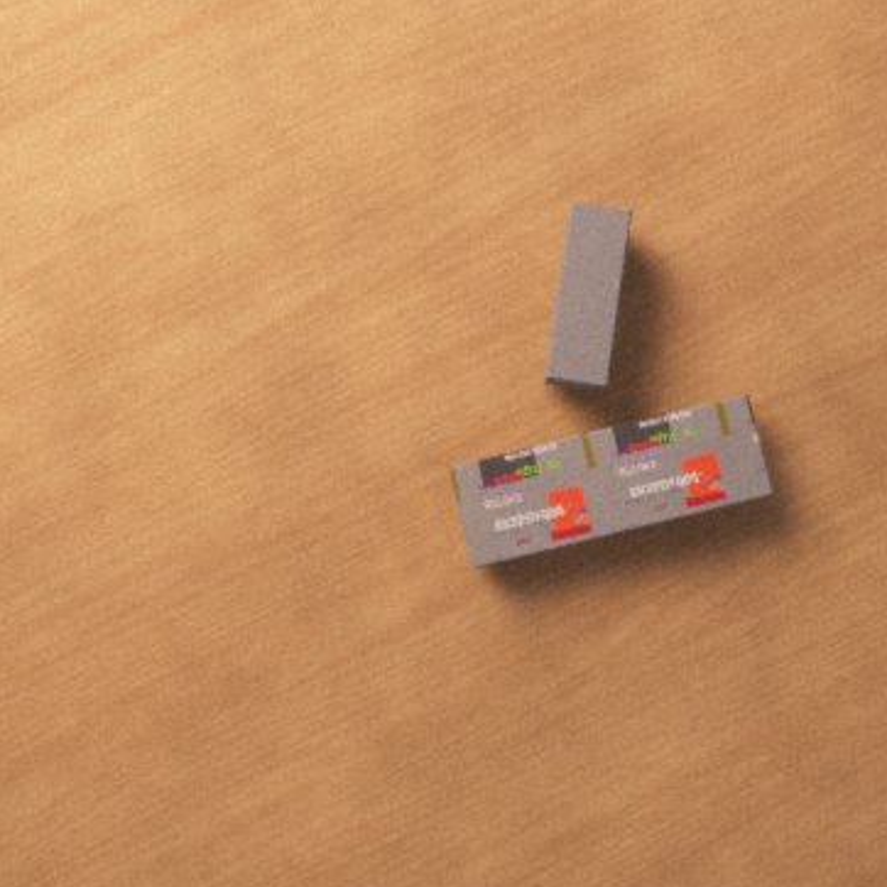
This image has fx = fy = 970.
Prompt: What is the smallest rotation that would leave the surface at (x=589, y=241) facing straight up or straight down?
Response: ~0 degrees

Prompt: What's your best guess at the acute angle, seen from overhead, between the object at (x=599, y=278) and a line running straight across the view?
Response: ~82 degrees

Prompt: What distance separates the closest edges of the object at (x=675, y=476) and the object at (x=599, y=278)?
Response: ~0.6in

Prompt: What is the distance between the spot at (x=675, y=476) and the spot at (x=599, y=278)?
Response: ~3.3in

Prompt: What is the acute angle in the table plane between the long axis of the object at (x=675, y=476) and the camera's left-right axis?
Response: ~14 degrees

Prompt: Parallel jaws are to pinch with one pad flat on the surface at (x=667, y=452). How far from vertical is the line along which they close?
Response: ~0 degrees

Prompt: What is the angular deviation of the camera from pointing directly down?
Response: ~5 degrees

